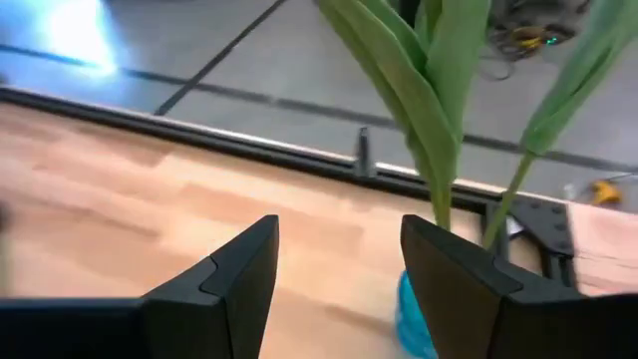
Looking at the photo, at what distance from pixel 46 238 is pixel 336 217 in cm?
34.5

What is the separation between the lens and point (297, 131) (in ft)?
5.789

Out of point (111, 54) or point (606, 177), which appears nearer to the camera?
point (606, 177)

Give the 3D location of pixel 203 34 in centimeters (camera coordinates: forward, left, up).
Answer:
(266.1, 93.7, 118.0)

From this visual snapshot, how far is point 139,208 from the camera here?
15.75 inches

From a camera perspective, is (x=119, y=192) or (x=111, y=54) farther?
(x=111, y=54)

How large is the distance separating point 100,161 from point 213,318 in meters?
0.510

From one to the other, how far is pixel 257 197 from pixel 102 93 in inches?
92.63

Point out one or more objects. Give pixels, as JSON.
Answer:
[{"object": "blue vase", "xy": [414, 317]}]

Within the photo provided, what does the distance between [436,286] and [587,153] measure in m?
1.918

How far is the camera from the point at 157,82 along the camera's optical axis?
2.219 m

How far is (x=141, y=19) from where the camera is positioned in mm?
2989

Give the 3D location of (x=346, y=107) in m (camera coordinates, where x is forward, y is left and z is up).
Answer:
(1.872, -0.168, 0.405)

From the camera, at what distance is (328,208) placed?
378 mm

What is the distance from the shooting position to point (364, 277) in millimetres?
320

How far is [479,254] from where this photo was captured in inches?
3.00

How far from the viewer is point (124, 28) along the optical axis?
2.882 metres

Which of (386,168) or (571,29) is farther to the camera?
(571,29)
